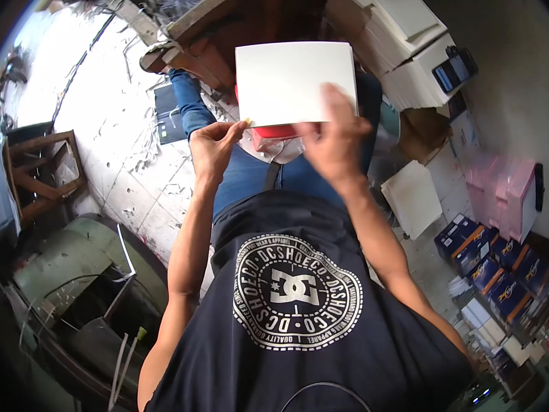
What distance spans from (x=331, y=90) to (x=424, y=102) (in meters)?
0.440

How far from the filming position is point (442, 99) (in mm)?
374

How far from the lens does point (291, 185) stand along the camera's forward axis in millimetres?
460

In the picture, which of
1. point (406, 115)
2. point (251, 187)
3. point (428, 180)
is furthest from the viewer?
point (406, 115)

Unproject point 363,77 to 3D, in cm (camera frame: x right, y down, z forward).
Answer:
(22.3, -33.7, 43.5)

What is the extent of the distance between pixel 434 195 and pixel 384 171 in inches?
8.88

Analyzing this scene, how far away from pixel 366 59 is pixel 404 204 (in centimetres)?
53.8

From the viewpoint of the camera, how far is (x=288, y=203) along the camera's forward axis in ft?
1.364

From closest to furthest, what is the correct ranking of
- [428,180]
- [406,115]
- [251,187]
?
[251,187] → [428,180] → [406,115]

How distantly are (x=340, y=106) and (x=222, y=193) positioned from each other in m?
0.322

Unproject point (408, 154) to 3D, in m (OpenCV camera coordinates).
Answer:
(0.725, -0.284, 0.953)

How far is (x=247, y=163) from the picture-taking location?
50.6 centimetres

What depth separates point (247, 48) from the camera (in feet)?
0.981

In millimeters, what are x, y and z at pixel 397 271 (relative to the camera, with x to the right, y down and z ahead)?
(229, 126, 335)

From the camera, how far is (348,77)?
318mm

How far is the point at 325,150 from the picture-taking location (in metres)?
0.293

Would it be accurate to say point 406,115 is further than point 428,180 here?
Yes

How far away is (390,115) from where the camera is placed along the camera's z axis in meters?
0.714

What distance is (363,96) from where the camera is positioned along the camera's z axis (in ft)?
1.467

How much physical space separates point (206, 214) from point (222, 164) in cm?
8.9

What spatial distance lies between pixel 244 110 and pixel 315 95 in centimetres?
12.7
